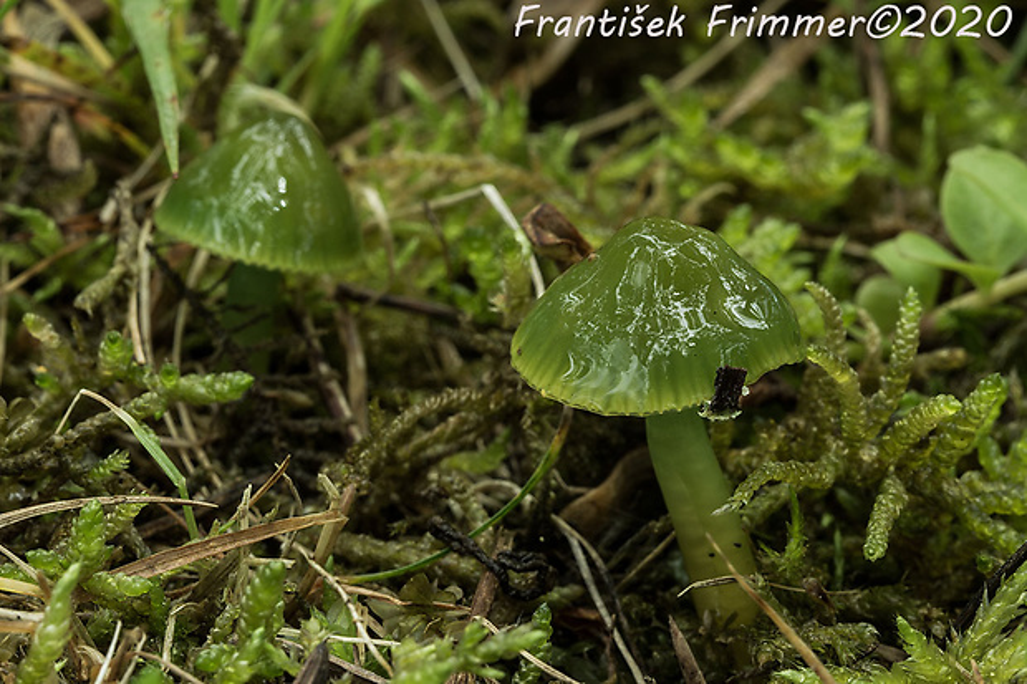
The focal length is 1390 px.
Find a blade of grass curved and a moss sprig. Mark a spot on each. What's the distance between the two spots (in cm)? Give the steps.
Blade of grass curved: at (149, 449), depth ≈ 14.0 cm
Moss sprig: at (888, 438), depth ≈ 14.4 cm
Offset in the image plane ≈ 7.5 cm
Depth offset = 14.4 − 14.0 = 0.4 cm
Straight-line distance = √(offset in the image plane² + depth offset²) = √(7.5² + 0.4²) = 7.5 cm
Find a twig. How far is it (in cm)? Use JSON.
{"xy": [350, 608], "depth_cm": 12.9}
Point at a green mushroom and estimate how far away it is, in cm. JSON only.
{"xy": [666, 368], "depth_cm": 12.6}
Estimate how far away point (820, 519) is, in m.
0.156
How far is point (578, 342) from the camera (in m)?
0.129
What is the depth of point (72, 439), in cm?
14.7
